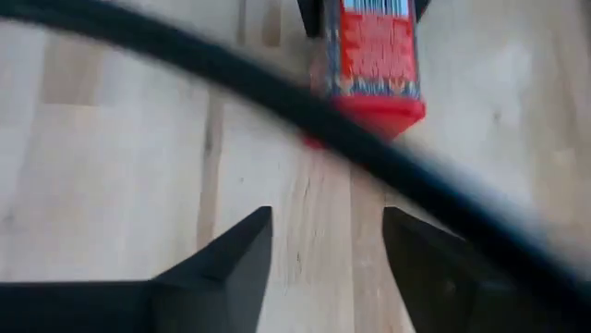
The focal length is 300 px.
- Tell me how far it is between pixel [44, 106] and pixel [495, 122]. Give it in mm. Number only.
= 288
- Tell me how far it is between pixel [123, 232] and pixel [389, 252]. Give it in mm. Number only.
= 138
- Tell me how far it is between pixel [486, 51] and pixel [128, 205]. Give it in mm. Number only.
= 268
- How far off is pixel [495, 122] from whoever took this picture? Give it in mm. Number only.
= 215
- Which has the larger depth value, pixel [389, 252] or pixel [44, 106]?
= pixel [44, 106]
